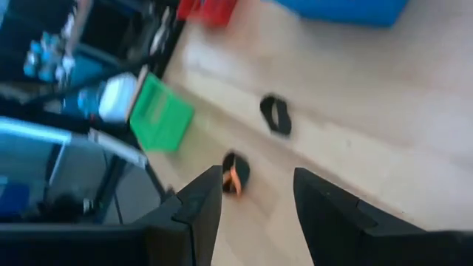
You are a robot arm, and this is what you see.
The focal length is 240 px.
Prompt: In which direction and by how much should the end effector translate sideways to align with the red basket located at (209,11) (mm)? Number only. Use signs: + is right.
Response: -58

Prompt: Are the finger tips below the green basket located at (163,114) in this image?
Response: Yes.

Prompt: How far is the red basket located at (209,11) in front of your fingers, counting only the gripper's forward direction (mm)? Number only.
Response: 348

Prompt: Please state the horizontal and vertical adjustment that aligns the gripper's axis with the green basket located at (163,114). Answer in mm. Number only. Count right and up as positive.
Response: -133, -52

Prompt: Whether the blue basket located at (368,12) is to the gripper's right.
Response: Yes.

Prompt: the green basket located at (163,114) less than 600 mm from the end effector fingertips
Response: Yes.

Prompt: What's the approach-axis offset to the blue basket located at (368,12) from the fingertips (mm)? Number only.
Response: 125

